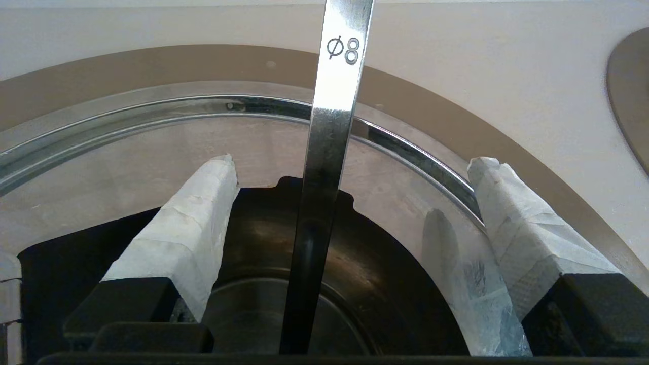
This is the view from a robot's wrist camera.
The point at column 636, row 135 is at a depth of 18.7 centimetres.
